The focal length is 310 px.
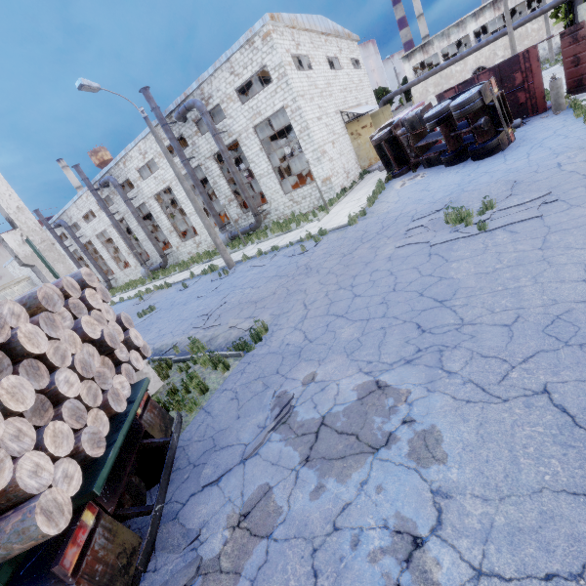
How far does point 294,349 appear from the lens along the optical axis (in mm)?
6971

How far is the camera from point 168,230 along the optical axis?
31660 mm

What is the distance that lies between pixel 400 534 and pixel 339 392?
224cm

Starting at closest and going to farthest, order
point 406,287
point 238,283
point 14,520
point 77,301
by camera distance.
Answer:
point 14,520 < point 77,301 < point 406,287 < point 238,283

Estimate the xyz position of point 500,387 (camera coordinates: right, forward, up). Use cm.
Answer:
(258, 393, -117)

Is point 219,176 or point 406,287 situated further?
point 219,176

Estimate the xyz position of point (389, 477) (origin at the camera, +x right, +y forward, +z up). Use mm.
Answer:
(1090, 3557, -2094)

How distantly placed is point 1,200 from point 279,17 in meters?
20.4

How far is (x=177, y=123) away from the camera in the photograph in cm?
2467

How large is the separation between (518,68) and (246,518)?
73.1 ft

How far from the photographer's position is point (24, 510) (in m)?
2.30

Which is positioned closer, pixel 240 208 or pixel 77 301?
pixel 77 301

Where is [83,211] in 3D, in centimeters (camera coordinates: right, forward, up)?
(-2467, 3636, 959)

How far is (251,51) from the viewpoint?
19.6 metres

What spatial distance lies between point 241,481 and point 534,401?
3.85m

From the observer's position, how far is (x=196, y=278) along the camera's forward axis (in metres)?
20.4

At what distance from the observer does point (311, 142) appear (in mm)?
20999

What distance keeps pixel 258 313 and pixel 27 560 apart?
734 centimetres

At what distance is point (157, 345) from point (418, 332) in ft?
31.9

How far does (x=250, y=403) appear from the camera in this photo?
19.2 ft

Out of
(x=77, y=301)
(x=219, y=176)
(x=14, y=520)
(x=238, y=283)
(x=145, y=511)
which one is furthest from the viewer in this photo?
(x=219, y=176)

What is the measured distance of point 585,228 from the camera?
238 inches

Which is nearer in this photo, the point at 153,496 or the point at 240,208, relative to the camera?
the point at 153,496
